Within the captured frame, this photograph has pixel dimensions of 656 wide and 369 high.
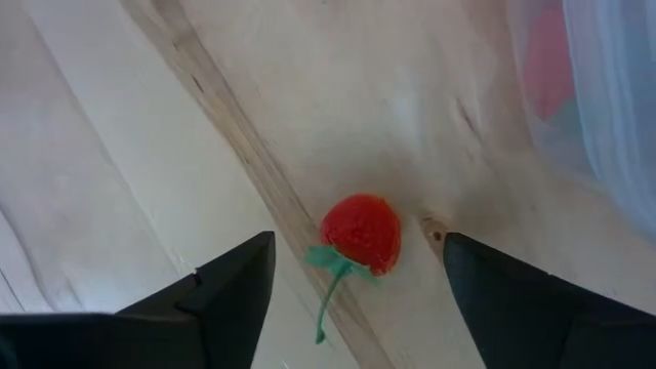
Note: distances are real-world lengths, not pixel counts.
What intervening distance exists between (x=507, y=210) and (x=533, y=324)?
2.09 inches

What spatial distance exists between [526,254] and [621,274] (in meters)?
0.03

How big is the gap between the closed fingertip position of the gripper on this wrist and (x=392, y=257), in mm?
11

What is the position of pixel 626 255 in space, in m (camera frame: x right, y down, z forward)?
(0.097, 0.022, 0.108)

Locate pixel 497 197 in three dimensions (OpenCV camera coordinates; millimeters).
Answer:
(56, 3, 112)

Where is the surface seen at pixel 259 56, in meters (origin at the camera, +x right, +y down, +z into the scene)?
(-0.025, -0.047, 0.119)

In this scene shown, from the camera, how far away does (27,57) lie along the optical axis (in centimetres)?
13.0

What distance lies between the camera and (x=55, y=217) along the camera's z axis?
0.13m

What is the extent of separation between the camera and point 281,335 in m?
0.12

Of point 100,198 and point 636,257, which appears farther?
point 100,198

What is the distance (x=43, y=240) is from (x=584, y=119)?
207 millimetres

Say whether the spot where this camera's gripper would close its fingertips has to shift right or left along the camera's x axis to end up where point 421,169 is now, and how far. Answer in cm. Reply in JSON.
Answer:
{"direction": "right", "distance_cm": 2.1}

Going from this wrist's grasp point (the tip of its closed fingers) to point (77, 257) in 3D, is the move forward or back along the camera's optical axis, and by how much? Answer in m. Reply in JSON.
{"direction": "forward", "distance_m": 0.024}

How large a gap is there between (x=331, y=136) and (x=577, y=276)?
0.314 feet

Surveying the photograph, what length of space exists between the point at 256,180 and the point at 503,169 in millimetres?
86

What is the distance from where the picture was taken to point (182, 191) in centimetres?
12.6

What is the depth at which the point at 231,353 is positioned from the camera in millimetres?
72

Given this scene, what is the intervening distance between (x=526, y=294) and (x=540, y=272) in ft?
0.04

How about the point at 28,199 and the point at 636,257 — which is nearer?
the point at 636,257

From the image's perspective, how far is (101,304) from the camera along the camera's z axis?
0.437ft

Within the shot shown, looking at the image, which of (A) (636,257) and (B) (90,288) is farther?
(B) (90,288)

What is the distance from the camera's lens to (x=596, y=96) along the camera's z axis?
0.11 metres

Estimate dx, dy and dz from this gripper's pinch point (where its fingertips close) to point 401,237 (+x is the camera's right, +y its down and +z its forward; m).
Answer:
(0.015, -0.002, 0.007)

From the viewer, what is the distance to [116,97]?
0.415ft

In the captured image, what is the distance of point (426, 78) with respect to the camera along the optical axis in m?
0.11
